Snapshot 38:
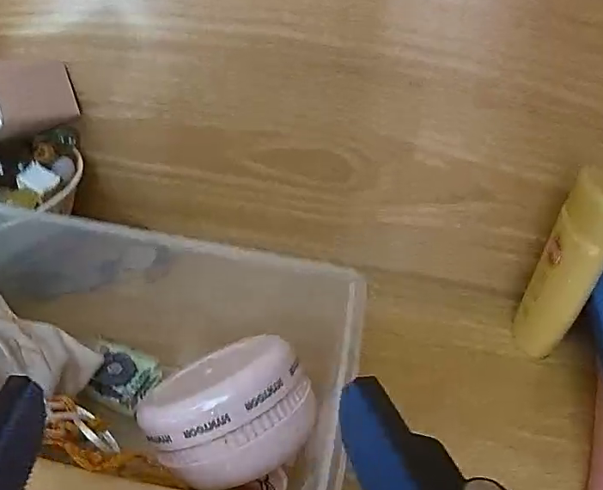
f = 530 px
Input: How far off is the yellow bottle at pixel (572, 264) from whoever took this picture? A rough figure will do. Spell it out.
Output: twenty-three centimetres
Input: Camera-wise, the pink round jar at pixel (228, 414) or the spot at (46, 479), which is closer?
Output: the spot at (46, 479)
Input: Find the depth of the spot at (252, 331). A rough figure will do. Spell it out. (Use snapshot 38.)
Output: twenty-two centimetres
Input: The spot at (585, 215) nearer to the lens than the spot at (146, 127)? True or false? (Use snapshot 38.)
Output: true
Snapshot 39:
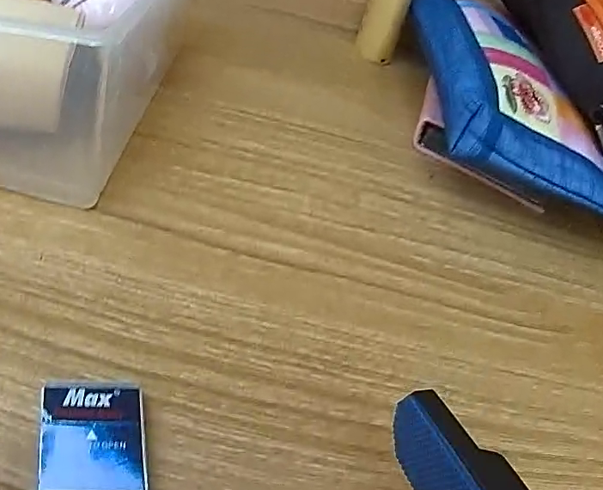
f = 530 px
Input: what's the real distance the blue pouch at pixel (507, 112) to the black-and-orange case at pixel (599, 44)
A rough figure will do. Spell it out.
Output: seven centimetres
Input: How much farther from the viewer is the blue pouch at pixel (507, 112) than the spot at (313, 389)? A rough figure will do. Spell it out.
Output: six centimetres
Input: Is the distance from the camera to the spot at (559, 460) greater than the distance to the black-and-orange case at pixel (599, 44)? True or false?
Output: false
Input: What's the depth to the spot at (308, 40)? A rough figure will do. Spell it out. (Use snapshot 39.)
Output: thirty-five centimetres
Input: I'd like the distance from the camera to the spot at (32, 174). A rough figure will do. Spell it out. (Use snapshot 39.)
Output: seventeen centimetres
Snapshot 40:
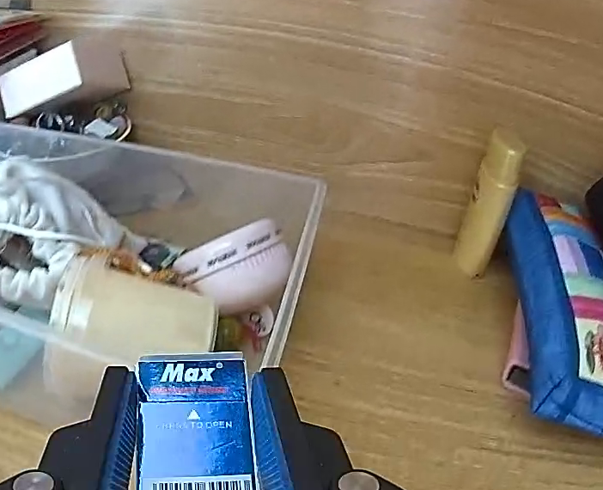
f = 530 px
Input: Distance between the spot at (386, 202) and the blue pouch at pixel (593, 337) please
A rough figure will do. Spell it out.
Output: twenty-one centimetres
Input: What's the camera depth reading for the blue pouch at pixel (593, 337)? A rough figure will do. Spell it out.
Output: twenty-four centimetres
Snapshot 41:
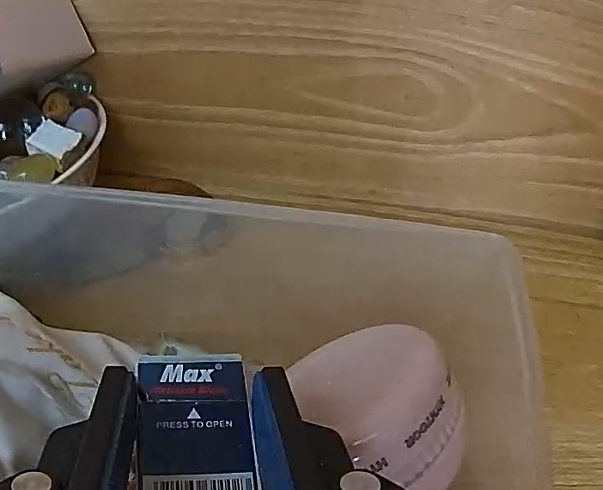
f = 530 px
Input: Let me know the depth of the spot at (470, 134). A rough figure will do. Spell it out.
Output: twenty-four centimetres
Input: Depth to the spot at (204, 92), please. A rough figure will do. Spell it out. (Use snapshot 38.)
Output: twenty-seven centimetres
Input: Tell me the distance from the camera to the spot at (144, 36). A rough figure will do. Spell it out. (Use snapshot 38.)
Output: twenty-six centimetres
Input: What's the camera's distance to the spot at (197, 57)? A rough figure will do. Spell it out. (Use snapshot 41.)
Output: twenty-two centimetres
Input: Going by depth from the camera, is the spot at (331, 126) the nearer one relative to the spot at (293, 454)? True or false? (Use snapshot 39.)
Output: false
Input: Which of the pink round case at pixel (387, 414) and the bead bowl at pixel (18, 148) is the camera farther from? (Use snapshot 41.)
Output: the bead bowl
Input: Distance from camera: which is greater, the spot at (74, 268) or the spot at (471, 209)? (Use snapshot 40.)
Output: the spot at (471, 209)
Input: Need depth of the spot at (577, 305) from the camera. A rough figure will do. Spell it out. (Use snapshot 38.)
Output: twenty-four centimetres
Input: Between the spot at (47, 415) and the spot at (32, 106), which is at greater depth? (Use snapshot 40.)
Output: the spot at (32, 106)
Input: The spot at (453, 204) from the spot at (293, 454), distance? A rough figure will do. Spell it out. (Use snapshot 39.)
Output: sixteen centimetres
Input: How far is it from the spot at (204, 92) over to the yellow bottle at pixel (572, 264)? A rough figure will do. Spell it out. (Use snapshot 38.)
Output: twenty-one centimetres
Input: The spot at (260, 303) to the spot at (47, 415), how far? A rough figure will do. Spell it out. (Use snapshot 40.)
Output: twelve centimetres
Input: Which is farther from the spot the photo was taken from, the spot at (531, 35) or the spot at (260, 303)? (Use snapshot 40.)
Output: the spot at (531, 35)
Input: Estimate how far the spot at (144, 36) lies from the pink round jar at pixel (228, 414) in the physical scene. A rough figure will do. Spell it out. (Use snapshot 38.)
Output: twenty centimetres
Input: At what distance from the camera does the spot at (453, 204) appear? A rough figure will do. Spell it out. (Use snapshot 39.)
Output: twenty-five centimetres
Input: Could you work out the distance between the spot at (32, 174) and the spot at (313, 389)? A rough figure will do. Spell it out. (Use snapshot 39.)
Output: twelve centimetres
